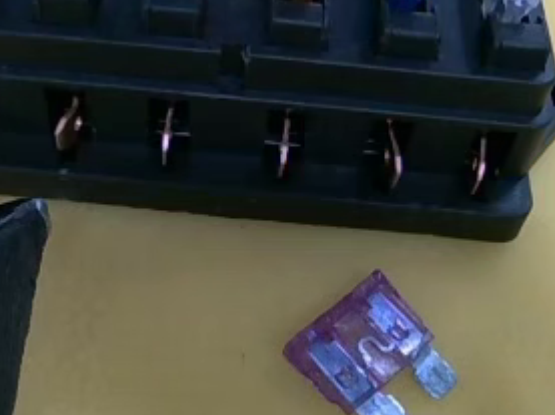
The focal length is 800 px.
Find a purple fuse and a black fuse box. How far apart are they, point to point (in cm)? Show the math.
Purple fuse: pixel (371, 335), depth: about 11.3 cm
Black fuse box: pixel (105, 45), depth: about 11.0 cm
Offset in the image plane: about 5.5 cm
Depth offset = 11.3 - 11.0 = 0.3 cm
Total distance = sqrt(offset in the image plane^2 + depth offset^2) = sqrt(5.5^2 + 0.3^2) = 5.5 cm
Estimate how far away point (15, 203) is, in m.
0.10
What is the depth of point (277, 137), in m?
0.12
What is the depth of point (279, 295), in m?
0.12
